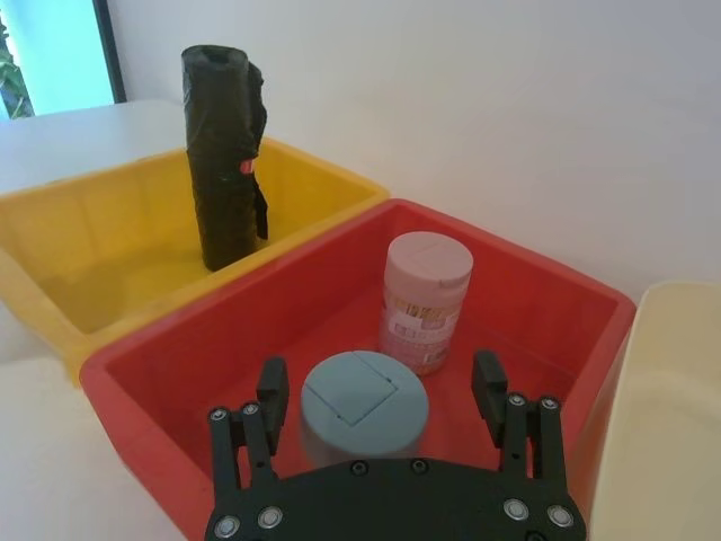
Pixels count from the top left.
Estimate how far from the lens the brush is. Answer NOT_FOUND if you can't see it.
NOT_FOUND
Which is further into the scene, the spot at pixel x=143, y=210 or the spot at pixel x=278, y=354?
Between the spot at pixel x=143, y=210 and the spot at pixel x=278, y=354, the greater distance from the camera belongs to the spot at pixel x=143, y=210.
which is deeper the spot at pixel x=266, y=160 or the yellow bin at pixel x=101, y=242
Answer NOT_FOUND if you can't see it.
In this photo, of the spot at pixel x=266, y=160 and the yellow bin at pixel x=101, y=242, the more distant one is the spot at pixel x=266, y=160.
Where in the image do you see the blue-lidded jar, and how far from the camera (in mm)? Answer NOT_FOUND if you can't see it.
x=363, y=406, 165 millimetres
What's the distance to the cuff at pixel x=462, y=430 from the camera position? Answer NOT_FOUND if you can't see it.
NOT_FOUND
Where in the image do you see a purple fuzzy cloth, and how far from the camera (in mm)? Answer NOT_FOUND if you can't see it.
NOT_FOUND
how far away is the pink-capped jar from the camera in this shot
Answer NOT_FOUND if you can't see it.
The range from the camera to the pink-capped jar is 246 millimetres.
